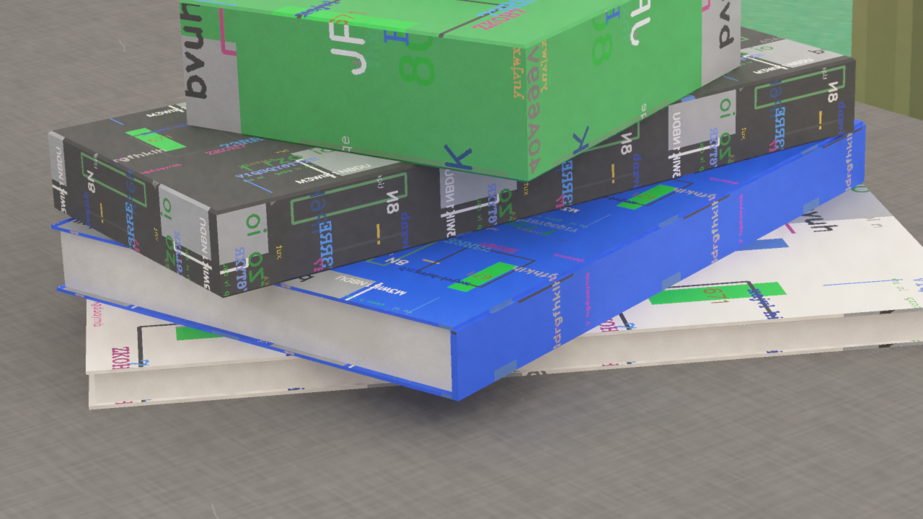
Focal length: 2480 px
Check whether the distance from the camera to the point at (x=175, y=73) exceeds 670 millimetres.
1. Yes
2. No
-> 1
What's the spatial distance between the point at (x=277, y=353) and the point at (x=231, y=242)?
1. 85 millimetres
2. 37 millimetres
3. 56 millimetres
-> 2
Tell me how far into the scene the point at (x=231, y=242) sits, measured from the camera.
1. 635 millimetres
2. 343 millimetres
3. 1177 millimetres
-> 1
how far away is the point at (x=484, y=220) from the point at (x=175, y=73)
1. 570 millimetres
2. 1055 millimetres
3. 308 millimetres
-> 3
